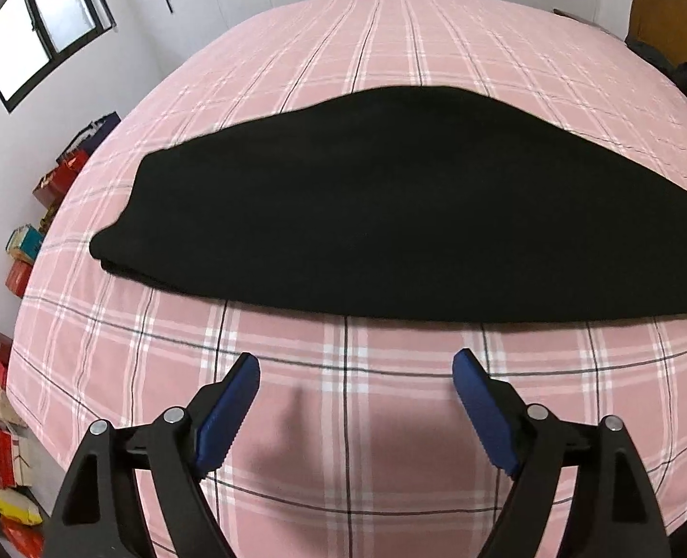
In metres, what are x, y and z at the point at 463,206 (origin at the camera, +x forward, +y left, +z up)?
(0.162, -0.070, 0.043)

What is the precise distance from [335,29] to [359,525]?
0.650 meters

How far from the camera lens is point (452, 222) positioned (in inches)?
6.25

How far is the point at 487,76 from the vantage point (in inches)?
9.96

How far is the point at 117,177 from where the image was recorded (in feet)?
0.921

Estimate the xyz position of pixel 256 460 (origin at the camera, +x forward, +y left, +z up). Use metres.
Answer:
(0.126, 0.045, -0.092)

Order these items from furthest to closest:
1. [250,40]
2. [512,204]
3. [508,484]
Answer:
[250,40] → [512,204] → [508,484]

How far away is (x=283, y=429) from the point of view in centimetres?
13.2

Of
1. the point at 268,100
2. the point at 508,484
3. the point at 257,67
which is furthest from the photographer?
the point at 257,67

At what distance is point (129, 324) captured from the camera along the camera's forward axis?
0.177m

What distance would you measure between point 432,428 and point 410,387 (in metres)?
0.023

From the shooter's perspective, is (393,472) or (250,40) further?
(250,40)

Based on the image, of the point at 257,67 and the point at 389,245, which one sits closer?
the point at 389,245

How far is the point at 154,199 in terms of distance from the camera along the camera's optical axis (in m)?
0.214

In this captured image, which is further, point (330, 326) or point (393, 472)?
point (330, 326)

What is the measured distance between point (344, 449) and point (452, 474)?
0.053 m

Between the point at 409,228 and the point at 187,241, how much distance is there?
14.6 centimetres

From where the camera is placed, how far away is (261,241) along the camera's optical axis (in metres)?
0.173

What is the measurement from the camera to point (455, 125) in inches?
7.47

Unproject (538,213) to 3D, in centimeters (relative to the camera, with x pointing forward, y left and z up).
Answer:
(15.3, -12.1, 4.0)

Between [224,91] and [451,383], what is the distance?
431 mm

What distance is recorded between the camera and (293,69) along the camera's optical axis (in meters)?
0.322

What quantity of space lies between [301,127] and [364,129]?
50 mm
